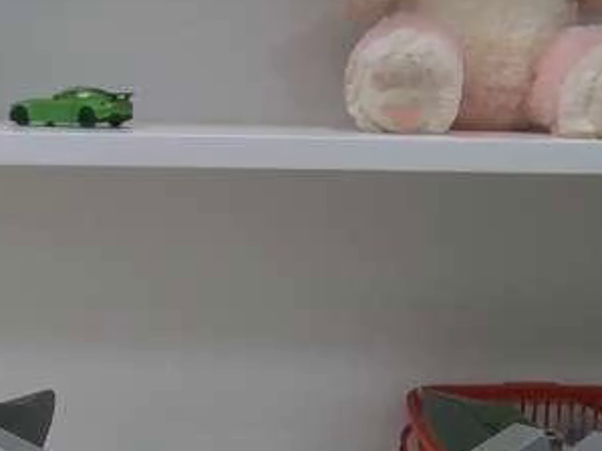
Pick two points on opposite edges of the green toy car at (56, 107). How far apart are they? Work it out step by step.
Actual size ≈ 7.7 cm
Opposite edges: (13, 107), (131, 107)
Size in pixels = 131 - 13 = 118 px
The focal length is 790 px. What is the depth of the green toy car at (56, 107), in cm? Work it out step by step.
Depth = focal length · actual size / size in pixels = 790 · 7.7 / 118 = 51.6 cm
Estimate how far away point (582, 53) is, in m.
0.463
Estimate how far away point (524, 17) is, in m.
0.514
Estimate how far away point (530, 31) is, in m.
0.512
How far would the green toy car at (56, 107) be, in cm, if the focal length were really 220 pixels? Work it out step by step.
Depth = focal length · actual size / size in pixels = 220 · 7.7 / 118 = 14.4 cm
